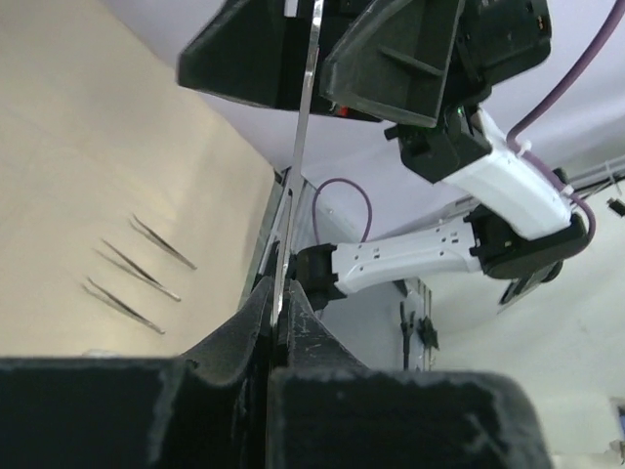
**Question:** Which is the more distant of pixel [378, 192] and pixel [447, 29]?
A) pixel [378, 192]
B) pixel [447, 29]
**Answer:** A) pixel [378, 192]

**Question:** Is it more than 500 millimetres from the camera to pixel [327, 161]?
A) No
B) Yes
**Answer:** B) Yes

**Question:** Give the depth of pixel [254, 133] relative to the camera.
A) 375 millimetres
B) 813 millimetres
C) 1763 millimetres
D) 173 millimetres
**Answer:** B) 813 millimetres

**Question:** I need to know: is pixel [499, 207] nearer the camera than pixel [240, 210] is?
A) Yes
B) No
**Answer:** A) Yes

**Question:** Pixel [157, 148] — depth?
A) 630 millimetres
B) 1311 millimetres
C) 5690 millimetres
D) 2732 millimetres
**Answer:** A) 630 millimetres

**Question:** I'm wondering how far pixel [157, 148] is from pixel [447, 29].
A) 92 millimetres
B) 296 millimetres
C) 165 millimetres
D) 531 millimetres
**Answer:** D) 531 millimetres

